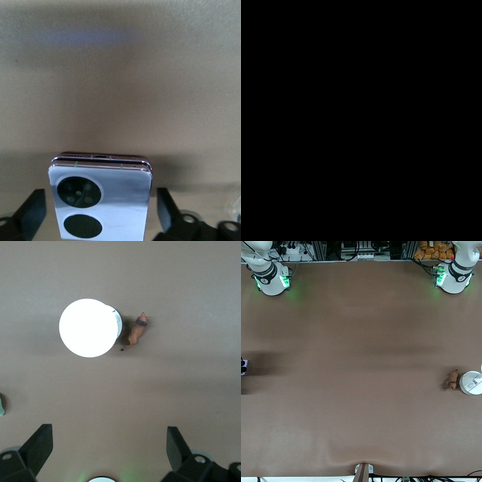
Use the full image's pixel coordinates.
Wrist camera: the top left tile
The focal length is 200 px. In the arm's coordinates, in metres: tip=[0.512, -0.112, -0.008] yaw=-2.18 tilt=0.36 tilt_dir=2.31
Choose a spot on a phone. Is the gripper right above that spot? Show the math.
Phone: pixel (99, 201)
Spot straight below the gripper: (101, 192)
Error right in the picture ≈ 0.000 m
Error up in the picture ≈ 0.006 m, after correcting for the viewing angle (in raw pixels, the point is below the landing spot)
Picture right, in the arm's axes = (cos(yaw), sin(yaw)) = (cos(-2.18), sin(-2.18)) = (-0.572, -0.820)
Picture up, in the arm's axes = (-sin(yaw), cos(yaw)) = (0.820, -0.572)
Move = error right · picture right + error up · picture up = 0.000 · (-0.572, -0.820) + 0.006 · (0.820, -0.572) = (0.005, -0.003) m
New position = tip + move = (0.512, -0.112) + (0.005, -0.003) = (0.517, -0.115) m
Length of the move = √(0.005² + (-0.003)²) = 0.006 m
Lined up (within 0.02 m)? 0.006 < 0.02, so yes
